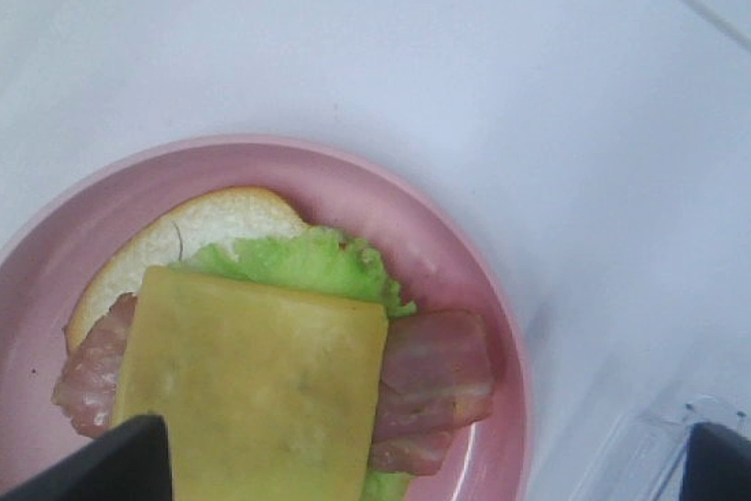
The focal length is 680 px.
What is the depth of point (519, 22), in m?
0.285
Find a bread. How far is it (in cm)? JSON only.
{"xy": [227, 215], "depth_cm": 24.6}
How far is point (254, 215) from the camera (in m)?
0.248
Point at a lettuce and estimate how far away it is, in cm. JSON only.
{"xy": [320, 261], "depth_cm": 24.8}
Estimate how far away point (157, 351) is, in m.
0.232
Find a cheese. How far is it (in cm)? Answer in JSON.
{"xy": [260, 374], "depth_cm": 23.9}
